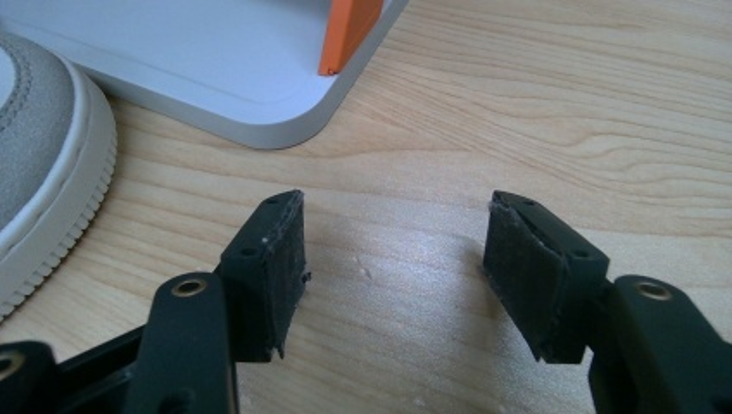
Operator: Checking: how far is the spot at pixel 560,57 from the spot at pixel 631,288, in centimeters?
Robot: approx. 12.2 cm
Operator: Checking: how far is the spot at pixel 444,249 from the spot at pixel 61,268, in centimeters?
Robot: approx. 11.2 cm
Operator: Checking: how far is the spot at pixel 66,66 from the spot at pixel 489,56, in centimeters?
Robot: approx. 14.9 cm
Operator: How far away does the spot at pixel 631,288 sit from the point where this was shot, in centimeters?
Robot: approx. 6.1 cm
